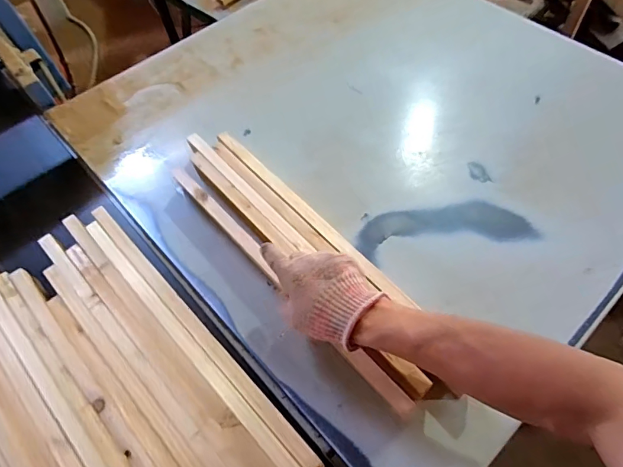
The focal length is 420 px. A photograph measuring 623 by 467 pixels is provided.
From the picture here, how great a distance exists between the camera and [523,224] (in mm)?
600

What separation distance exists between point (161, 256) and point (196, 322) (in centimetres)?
14.3

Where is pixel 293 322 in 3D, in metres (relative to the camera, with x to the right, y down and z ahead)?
(-0.019, 0.101, 0.479)

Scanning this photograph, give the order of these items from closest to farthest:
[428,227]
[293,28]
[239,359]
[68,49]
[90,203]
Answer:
[239,359]
[428,227]
[90,203]
[293,28]
[68,49]

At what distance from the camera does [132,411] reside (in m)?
0.49

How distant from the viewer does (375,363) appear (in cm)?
48.1

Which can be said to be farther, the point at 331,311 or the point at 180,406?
the point at 180,406

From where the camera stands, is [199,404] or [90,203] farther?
[90,203]

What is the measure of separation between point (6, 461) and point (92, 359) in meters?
0.13

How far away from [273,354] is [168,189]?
33.3cm

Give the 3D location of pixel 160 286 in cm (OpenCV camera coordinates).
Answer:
(-20.4, 7.4, 58.5)

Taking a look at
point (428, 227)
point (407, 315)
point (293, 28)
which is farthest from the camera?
point (293, 28)

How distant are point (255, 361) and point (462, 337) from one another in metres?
0.28

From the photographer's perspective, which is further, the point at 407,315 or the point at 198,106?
the point at 198,106

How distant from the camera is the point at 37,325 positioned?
0.56 metres

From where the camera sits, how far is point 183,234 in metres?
0.65

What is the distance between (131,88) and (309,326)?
0.63 meters

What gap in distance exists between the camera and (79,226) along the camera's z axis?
64.8 centimetres

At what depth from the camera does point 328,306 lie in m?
0.45

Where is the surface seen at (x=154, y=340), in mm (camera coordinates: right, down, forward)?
(-194, 135, 537)

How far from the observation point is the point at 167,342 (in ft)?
1.75

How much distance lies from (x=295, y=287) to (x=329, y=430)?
0.590ft

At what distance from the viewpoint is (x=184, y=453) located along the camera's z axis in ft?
1.53
